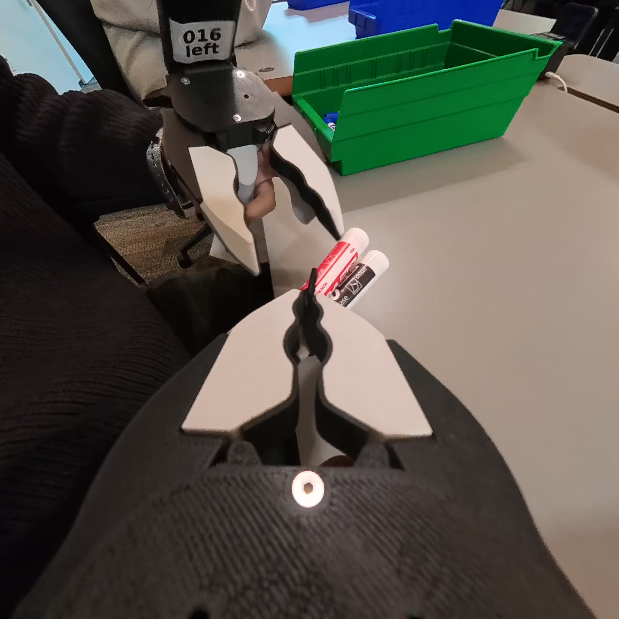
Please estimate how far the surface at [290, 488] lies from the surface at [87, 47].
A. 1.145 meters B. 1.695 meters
A
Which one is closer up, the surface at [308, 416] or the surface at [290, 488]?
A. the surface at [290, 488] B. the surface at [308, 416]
A
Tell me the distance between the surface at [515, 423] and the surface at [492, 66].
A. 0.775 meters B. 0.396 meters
B
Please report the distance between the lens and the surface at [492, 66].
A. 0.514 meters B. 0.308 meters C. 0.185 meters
B
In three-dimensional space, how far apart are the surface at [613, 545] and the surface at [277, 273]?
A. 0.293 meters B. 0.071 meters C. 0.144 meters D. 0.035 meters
A
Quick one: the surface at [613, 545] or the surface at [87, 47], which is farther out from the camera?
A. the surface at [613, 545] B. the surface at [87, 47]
B
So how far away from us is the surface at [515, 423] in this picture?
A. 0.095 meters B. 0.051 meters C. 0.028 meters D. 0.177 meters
D
